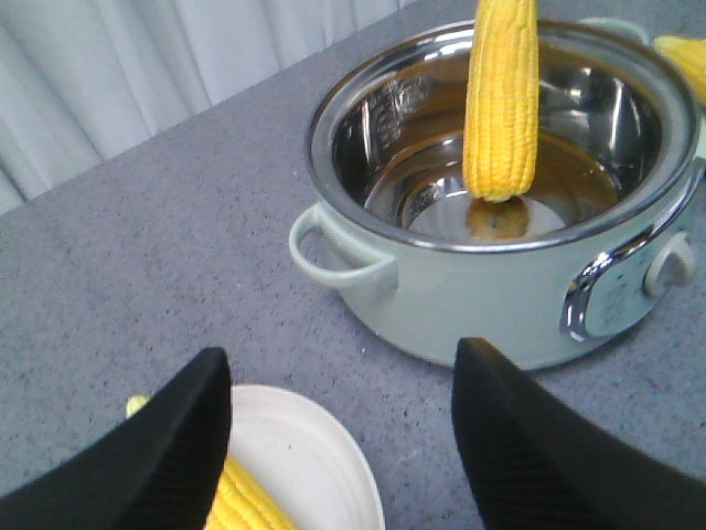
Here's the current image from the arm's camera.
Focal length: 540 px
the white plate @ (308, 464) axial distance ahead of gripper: 0.169 m
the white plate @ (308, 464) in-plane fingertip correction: left: 0.017 m / down: 0.185 m
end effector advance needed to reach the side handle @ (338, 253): 0.217 m
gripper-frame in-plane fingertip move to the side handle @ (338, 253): right: 0.002 m / down: 0.060 m
